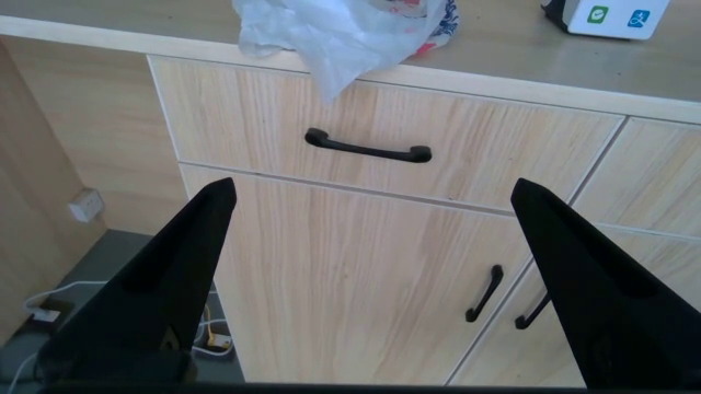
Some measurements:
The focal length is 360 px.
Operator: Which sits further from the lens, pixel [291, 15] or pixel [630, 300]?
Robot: pixel [291, 15]
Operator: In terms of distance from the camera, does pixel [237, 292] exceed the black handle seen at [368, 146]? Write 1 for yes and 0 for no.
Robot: 1
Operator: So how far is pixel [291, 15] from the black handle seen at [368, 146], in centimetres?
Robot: 14.3
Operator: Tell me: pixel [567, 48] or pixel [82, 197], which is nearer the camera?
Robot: pixel [567, 48]
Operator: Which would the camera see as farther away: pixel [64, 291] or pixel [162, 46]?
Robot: pixel [64, 291]
